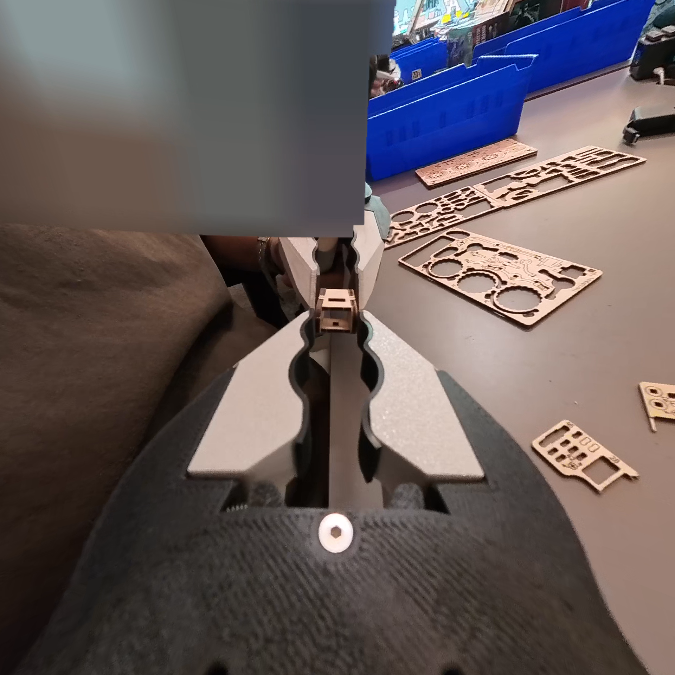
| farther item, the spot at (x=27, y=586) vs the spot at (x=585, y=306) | The spot at (x=585, y=306) |
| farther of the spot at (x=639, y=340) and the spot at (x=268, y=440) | The spot at (x=639, y=340) |
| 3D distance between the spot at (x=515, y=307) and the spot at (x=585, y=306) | 48mm |
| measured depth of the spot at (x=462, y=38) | 830mm |
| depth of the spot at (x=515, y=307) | 245mm |
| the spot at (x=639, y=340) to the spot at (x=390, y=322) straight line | 178mm |
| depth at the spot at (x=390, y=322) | 279mm |
